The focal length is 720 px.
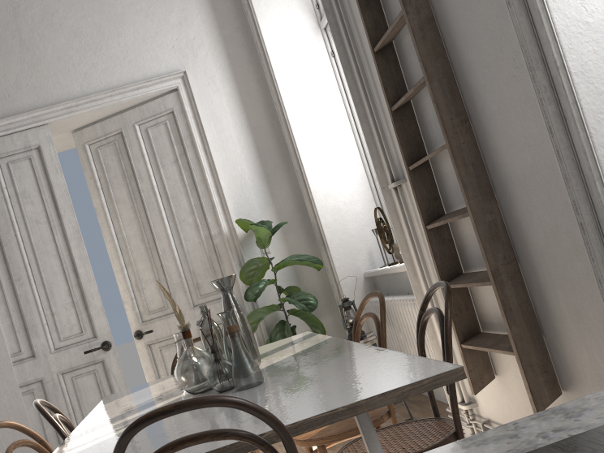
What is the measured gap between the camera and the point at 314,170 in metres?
5.59

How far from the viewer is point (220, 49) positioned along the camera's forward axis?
5.95 metres

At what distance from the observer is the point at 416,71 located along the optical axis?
2.93 metres

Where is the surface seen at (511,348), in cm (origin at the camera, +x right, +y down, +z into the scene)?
(74, 43, 257)

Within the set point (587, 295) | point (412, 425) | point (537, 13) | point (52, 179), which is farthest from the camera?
point (52, 179)

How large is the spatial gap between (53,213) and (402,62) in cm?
357

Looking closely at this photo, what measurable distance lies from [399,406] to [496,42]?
325cm

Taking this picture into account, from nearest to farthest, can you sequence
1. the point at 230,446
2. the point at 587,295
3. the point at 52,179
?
the point at 230,446 < the point at 587,295 < the point at 52,179

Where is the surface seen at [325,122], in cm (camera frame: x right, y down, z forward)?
(18, -81, 564)

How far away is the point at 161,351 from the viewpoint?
5965mm

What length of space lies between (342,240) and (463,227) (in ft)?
8.70

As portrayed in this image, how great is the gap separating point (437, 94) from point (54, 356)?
4.07m

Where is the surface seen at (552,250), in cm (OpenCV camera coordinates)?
(79, 8, 231)

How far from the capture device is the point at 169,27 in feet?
19.4

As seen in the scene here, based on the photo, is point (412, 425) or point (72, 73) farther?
point (72, 73)

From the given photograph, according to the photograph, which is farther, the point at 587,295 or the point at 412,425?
the point at 412,425

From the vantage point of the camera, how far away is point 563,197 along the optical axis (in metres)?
2.16

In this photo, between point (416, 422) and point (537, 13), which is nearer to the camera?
point (537, 13)

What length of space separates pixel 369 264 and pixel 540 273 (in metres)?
3.16

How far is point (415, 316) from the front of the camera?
13.8ft

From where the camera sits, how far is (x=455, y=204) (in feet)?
9.65

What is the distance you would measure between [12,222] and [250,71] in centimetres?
227

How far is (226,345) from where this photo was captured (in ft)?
8.69
